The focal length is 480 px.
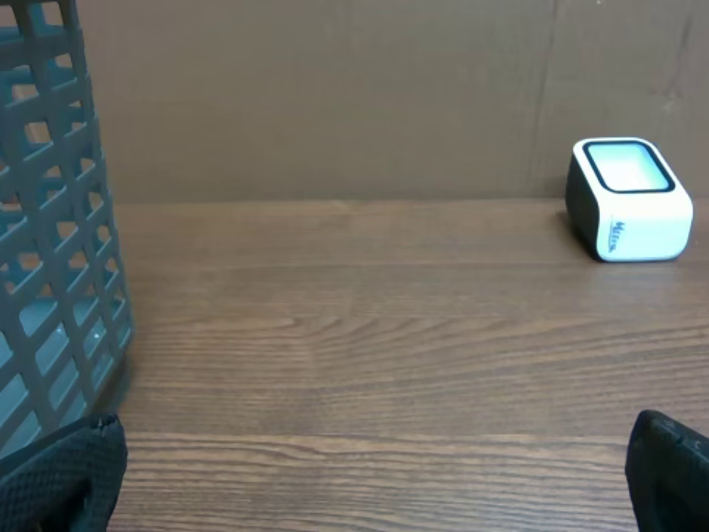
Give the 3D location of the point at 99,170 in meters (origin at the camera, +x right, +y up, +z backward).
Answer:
(-0.145, 0.054, -0.276)

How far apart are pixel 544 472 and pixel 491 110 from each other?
43.0cm

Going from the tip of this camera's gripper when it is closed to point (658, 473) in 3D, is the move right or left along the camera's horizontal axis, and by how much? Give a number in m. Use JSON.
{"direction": "right", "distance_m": 0.048}

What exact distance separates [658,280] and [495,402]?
0.229 m

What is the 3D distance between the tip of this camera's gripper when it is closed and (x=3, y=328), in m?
0.174

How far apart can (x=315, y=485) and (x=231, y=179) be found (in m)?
0.468

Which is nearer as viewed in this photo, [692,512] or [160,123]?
[692,512]

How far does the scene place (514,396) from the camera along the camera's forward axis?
1.035ft

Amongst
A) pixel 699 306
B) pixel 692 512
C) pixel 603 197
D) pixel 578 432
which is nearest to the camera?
pixel 692 512

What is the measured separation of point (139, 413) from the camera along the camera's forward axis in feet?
1.053

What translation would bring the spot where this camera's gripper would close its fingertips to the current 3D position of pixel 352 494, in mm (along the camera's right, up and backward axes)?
(-3, -91, -166)

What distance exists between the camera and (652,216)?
1.439 feet

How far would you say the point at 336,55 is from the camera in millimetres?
553

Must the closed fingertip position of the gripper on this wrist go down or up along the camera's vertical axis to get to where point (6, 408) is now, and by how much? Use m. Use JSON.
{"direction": "down", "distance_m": 0.024}

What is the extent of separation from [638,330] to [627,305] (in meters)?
0.035

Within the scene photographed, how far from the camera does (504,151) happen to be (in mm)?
591

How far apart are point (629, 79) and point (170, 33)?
0.531m

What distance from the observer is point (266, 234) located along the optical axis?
0.545 meters

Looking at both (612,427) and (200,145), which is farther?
(200,145)

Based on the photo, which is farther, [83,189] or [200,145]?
[200,145]

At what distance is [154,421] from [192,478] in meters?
0.057

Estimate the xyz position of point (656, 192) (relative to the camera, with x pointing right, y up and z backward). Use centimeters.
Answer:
(28.5, 6.9, -44.2)

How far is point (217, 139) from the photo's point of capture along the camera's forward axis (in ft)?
2.031

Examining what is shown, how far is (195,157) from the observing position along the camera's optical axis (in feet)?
2.078

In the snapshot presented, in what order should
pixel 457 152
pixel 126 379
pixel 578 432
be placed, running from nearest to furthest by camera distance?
pixel 578 432 → pixel 126 379 → pixel 457 152

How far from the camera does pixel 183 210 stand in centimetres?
61.6

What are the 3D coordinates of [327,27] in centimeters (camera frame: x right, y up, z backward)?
(-3.0, 26.8, -53.9)
